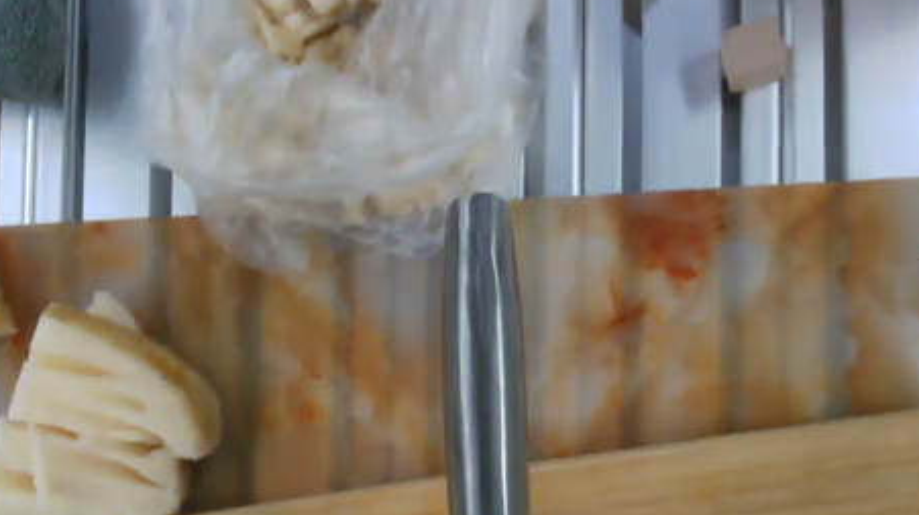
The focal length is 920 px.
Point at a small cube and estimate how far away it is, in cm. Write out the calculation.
Location: (752, 47)
Opposite edges: (722, 63), (787, 46)
Span in pixels = sqrt((787 - 722)**2 + (63 - 46)**2) = 67 px
Real span ~ 2.5 cm
Distance = focal length * real span / span in pixels = 920 * 2.5 / 67 = 34.3 cm
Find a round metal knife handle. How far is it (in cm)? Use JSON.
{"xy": [485, 432], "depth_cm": 15.3}
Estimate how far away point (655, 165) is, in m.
0.38
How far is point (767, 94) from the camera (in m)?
0.38
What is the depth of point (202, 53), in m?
0.34
